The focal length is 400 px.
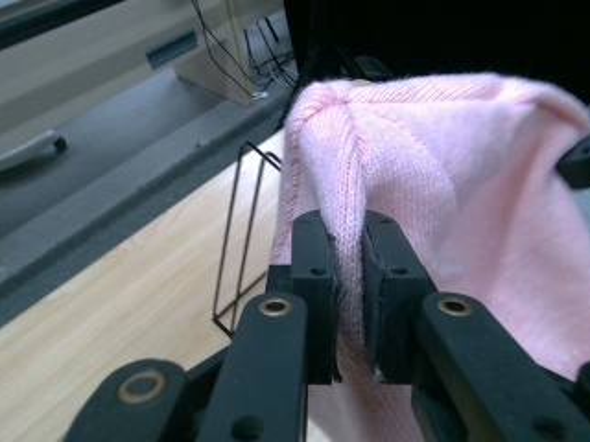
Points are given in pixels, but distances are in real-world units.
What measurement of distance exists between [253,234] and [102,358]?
214mm

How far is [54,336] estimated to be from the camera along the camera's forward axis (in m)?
0.441

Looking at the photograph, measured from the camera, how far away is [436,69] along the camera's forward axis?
1.411 m

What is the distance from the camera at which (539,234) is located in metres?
0.171

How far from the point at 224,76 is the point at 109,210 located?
77.2 centimetres

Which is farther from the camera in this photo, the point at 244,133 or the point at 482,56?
the point at 244,133

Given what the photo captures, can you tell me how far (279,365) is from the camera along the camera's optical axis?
0.190 feet

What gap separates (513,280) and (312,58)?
147.5cm

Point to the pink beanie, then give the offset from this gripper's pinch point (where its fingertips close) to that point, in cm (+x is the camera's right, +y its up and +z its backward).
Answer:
(424, 194), offset (2.7, 1.5, -0.5)

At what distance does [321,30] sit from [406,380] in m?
1.538

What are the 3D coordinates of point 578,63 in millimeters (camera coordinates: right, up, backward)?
(778, 434, -1078)

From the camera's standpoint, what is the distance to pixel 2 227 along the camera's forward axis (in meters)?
1.456

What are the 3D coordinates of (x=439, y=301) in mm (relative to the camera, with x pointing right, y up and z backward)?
(26, -14, -71)

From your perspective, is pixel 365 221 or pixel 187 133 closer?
pixel 365 221

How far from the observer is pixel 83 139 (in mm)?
1781

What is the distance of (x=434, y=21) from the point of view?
1286mm

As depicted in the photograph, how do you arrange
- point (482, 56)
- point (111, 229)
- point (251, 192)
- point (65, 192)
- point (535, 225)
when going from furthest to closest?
point (65, 192) > point (111, 229) > point (482, 56) > point (251, 192) > point (535, 225)

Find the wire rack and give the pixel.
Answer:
(242, 249)

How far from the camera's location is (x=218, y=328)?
422 mm
